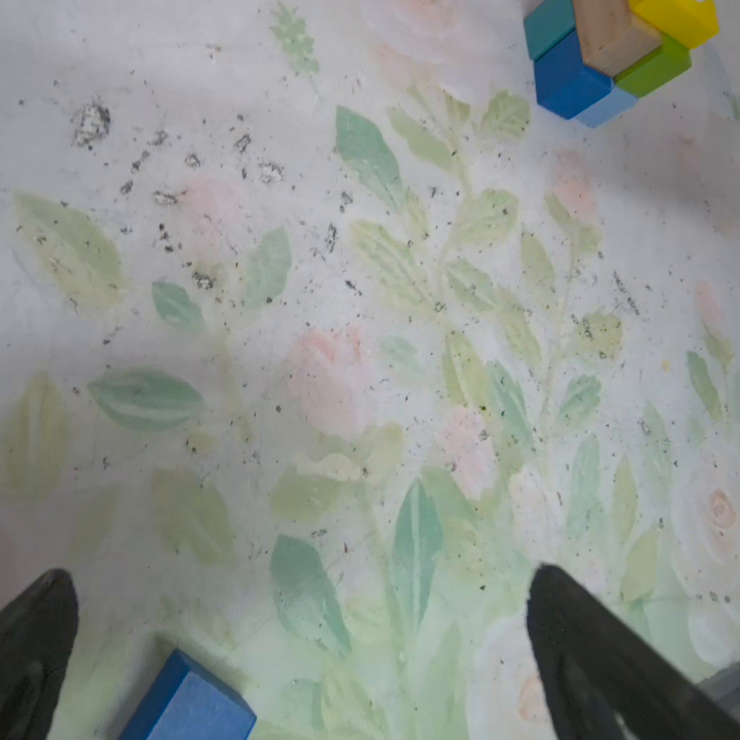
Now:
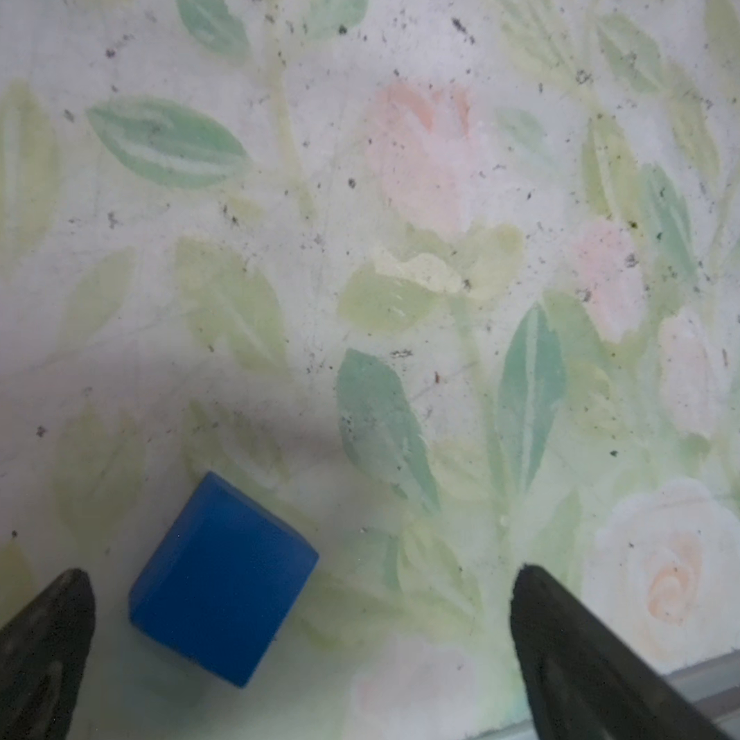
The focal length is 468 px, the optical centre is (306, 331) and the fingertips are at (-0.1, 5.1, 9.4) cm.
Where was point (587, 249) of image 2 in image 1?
[451, 431]
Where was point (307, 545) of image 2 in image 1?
[250, 702]
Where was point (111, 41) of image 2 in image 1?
[107, 333]
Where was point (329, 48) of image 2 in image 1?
[260, 314]
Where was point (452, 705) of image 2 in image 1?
out of view
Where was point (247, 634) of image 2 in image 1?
out of view
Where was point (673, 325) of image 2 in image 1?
[518, 479]
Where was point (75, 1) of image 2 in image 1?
[82, 308]
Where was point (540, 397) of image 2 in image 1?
[423, 551]
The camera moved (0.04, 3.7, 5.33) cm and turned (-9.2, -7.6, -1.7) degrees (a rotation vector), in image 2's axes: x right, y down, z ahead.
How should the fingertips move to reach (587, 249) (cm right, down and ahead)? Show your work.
Same point in image 1: (451, 431)
Lens distortion: small, but non-square pixels can throw off triangulation
Depth ≈ 15.7 cm
Right of the camera ≈ 9.5 cm
Down from the camera ≈ -2.6 cm
Offset = (right, down, depth) - fingertips = (9.5, -2.6, 15.7) - (-0.1, 5.1, 9.4) = (9.6, -7.7, 6.3) cm
Would closing now pinch that exact spot? no
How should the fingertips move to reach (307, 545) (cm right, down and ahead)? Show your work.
Same point in image 1: (250, 702)
Lens distortion: small, but non-square pixels can throw off triangulation
Depth ≈ 10.9 cm
Right of the camera ≈ 0.0 cm
Down from the camera ≈ 4.7 cm
Offset = (right, down, depth) - fingertips = (0.0, 4.7, 10.9) - (-0.1, 5.1, 9.4) = (0.1, -0.4, 1.5) cm
Would closing now pinch that exact spot? no
